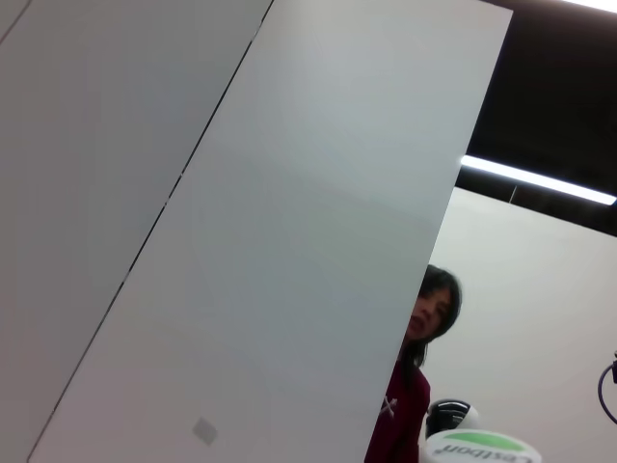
1. How far do you reckon the spot at (150, 199) is from the spot at (517, 255)? Measure in m.
2.517
2. Find the depth of the spot at (81, 404). Measure in m.
0.782
3. depth of the spot at (580, 392)
Measure in m.
2.694
4. Let me check the distance from the spot at (580, 392) to the spot at (81, 404). Measure in m.
2.514
